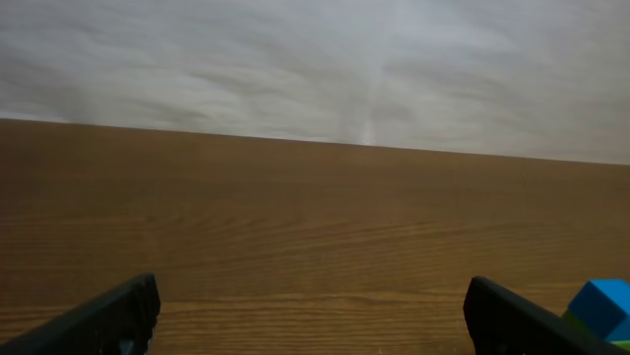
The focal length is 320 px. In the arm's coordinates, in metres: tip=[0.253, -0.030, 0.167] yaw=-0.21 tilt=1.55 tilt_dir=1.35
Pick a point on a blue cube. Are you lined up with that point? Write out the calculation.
Blue cube: pixel (602, 306)
Spot straight below the gripper: below the image
Error right in the image ≈ 0.204 m
Error up in the image ≈ 0.089 m
Image right, in the arm's axes = (cos(yaw), sin(yaw)) = (cos(-0.21), sin(-0.21)) = (0.978, -0.208)
Image up, in the arm's axes = (-sin(yaw), cos(yaw)) = (0.208, 0.978)
Move = error right * image right + error up * image up = 0.204 * (0.978, -0.208) + 0.089 * (0.208, 0.978) = (0.218, 0.045) m
Target = tip + move = (0.253, -0.030) + (0.218, 0.045) = (0.471, 0.015) m
Length of the move = sqrt(0.218^2 + 0.045^2) = 0.223 m
Lined up (within 0.02 m)? 0.223 >= 0.02, so no
